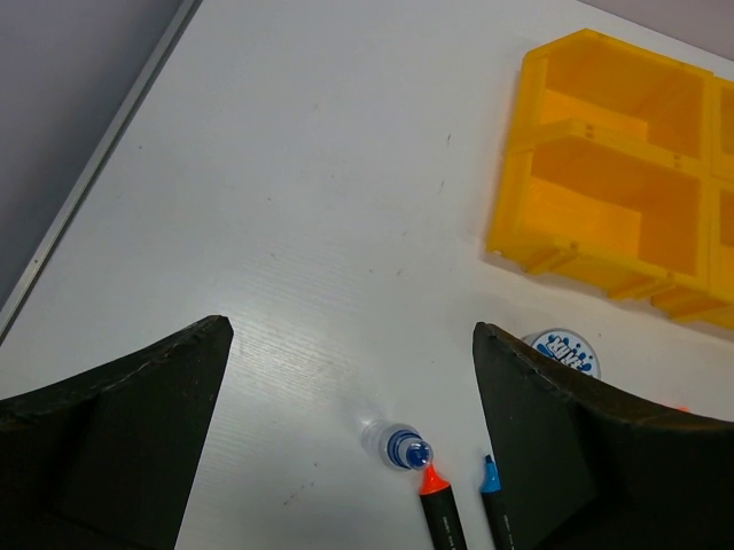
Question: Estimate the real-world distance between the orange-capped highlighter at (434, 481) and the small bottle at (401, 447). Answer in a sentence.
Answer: Taking depth into account, the orange-capped highlighter at (434, 481) and the small bottle at (401, 447) are 12.0 cm apart.

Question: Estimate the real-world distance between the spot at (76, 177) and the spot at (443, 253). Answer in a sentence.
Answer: Taking depth into account, the spot at (76, 177) and the spot at (443, 253) are 35.5 cm apart.

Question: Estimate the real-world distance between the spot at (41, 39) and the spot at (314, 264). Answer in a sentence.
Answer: Taking depth into account, the spot at (41, 39) and the spot at (314, 264) are 28.2 cm apart.

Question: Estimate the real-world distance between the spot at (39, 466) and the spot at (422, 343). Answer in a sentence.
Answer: Taking depth into account, the spot at (39, 466) and the spot at (422, 343) are 36.1 cm apart.

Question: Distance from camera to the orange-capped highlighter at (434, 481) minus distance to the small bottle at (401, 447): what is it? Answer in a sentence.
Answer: The range offset of the orange-capped highlighter at (434, 481) beyond the small bottle at (401, 447) is 9.6 cm.

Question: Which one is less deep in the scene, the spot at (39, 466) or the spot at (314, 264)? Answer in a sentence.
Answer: Between the spot at (39, 466) and the spot at (314, 264), the one closer to the camera is the spot at (39, 466).

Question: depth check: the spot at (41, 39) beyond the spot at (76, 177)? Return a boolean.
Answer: false

